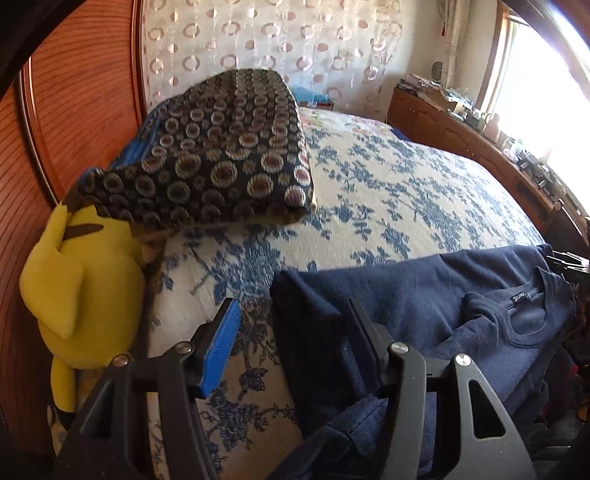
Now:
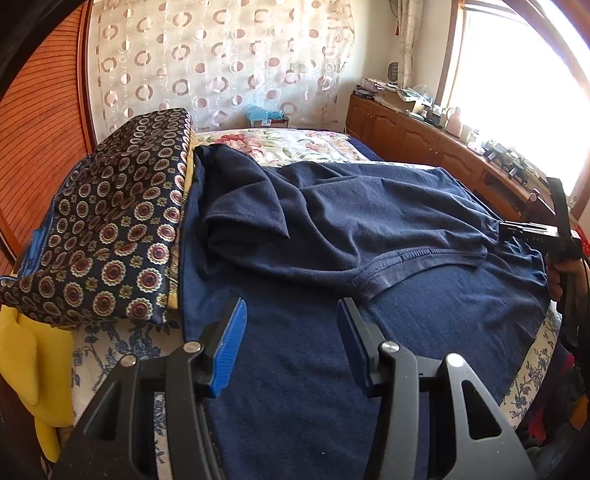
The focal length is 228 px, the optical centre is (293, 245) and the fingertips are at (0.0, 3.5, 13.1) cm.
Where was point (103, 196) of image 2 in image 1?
[217, 123]
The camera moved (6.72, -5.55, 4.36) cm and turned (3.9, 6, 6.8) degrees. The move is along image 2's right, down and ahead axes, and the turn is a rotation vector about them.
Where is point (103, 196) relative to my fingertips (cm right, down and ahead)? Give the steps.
In image 1: (217, 123)
Lens distortion: too large to triangulate
Estimated depth ~ 15.5 cm
Right of the camera ~ -17.8 cm
Down from the camera ~ -4.6 cm
From the fingertips = (right, down, depth) - fingertips = (-17.8, -4.6, 15.5) - (0.0, 3.5, 13.1) = (-17.8, -8.1, 2.4) cm
Would closing now pinch that exact spot? no
